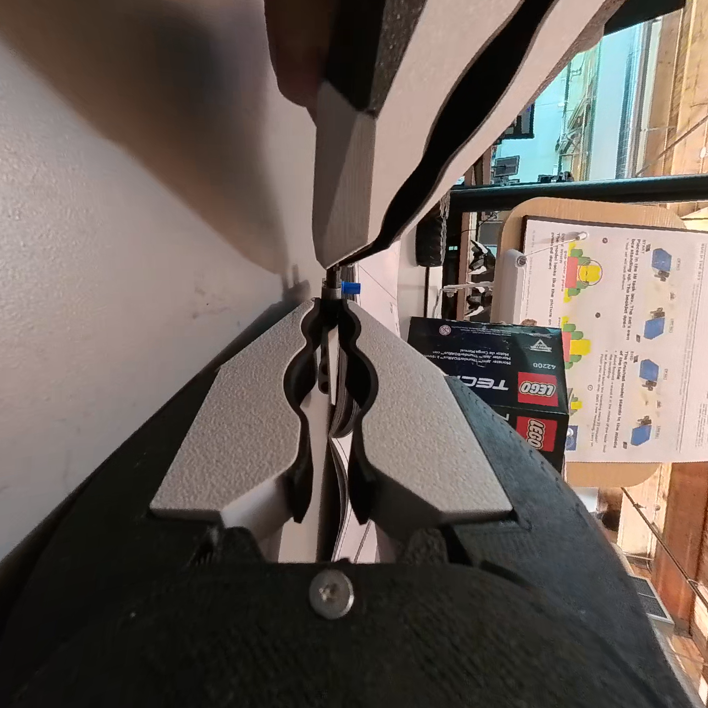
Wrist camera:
Which has more distance from the camera: point (69, 469) or point (327, 263)? Answer in JSON. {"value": "point (327, 263)"}
Which has more distance from the camera: point (68, 474) or point (522, 238)? Answer in JSON. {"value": "point (522, 238)"}
Which has more distance from the camera: point (170, 519) or point (329, 459)? Answer in JSON. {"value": "point (329, 459)"}
distance from camera to point (440, 406)? Answer in metres. Answer in JSON. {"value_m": 0.087}
Determine the distance from point (329, 459) to point (170, 519). Answer in metres. Answer in JSON. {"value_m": 0.135}
